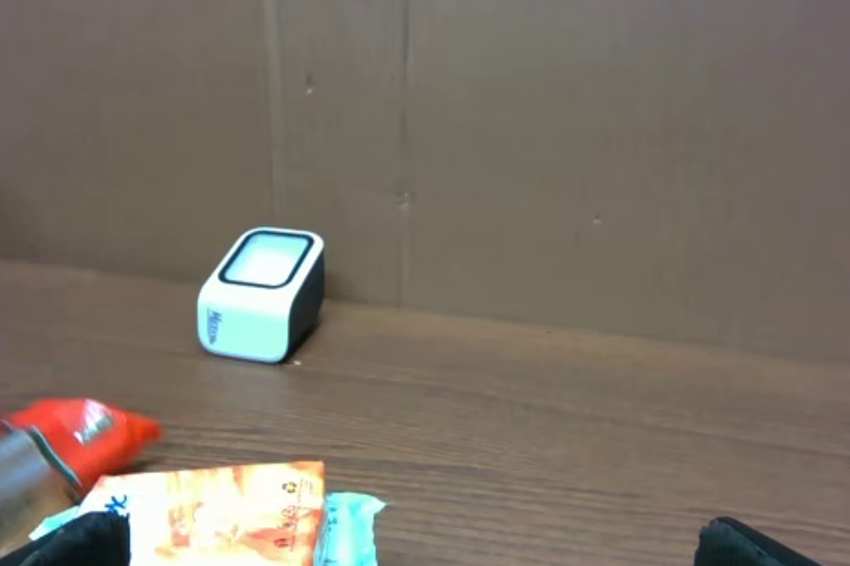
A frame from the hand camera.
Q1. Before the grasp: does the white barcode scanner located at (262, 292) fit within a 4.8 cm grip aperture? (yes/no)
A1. No

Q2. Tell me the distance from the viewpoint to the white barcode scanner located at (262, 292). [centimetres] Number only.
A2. 52.2

